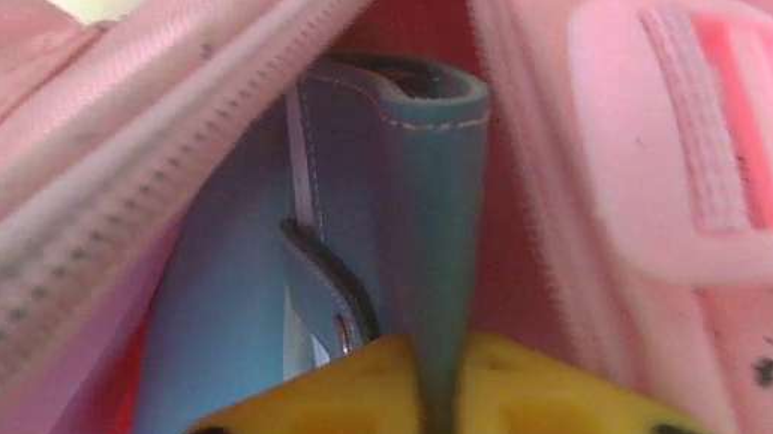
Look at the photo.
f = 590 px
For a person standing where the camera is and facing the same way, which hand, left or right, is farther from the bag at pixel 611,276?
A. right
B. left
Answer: B. left
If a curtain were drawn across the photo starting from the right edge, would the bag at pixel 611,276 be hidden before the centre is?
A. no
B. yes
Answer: B. yes
